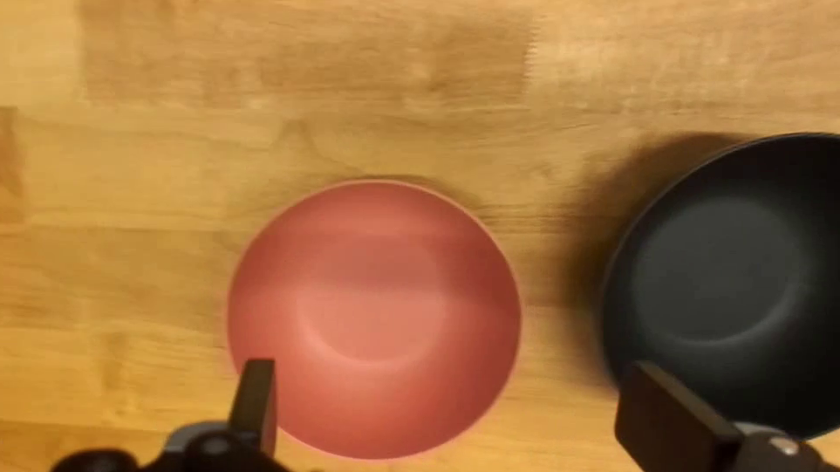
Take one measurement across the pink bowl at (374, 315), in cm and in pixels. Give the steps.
Physical size ≈ 17.7 cm
Edges: (292, 206), (460, 434)
Size in pixels = √((460 - 292)² + (434 - 206)²) = 283 px
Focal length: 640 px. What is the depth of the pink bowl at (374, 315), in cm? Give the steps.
Depth = focal length × physical size / size in pixels = 640 × 17.7 / 283 = 40.0 cm
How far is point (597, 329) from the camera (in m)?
0.38
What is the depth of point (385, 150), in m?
0.40
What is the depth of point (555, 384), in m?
0.43
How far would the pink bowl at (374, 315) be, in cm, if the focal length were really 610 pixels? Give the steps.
Depth = focal length × physical size / size in pixels = 610 × 17.7 / 283 = 38.2 cm
